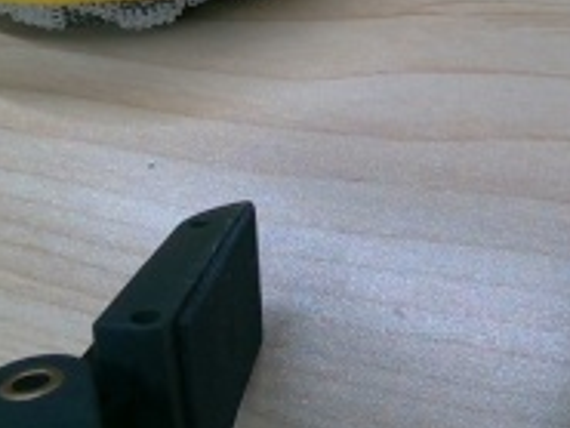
Operator: Depth estimate for the point at (53, 204), please. Report lengths in centimeters. Roughly is fine. Use a full sentence.
Robot: Looking through the camera, the point at (53, 204) is about 13 centimeters away.
Operator: Identify whichever of the point at (137, 167) and the point at (214, 260) lies farther from the camera. Use a full sentence.
Robot: Of the point at (137, 167) and the point at (214, 260), the one farther from the camera is the point at (137, 167).
Operator: Taking depth into account, what's the distance between the point at (161, 66) and the point at (109, 177), in centimeters? Roughly is fine. Use a full sentence.
Robot: The distance from the point at (161, 66) to the point at (109, 177) is 3 centimeters.
